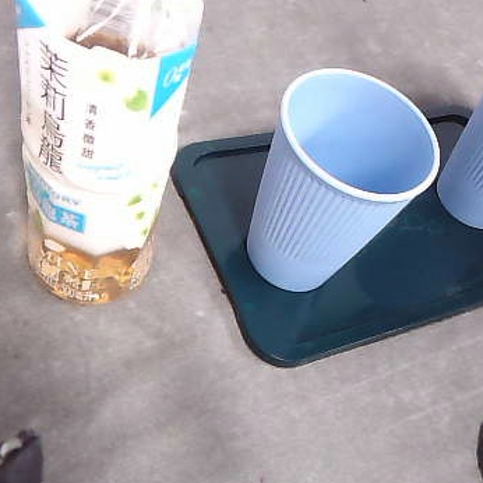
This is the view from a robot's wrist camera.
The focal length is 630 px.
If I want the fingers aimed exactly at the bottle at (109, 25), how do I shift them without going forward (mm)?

Left: 51 millimetres, up: 80 millimetres.

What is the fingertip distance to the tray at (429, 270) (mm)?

321 millimetres.

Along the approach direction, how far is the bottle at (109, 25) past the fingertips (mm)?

122 millimetres.

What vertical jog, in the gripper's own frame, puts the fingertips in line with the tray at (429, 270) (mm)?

Down: 63 millimetres.

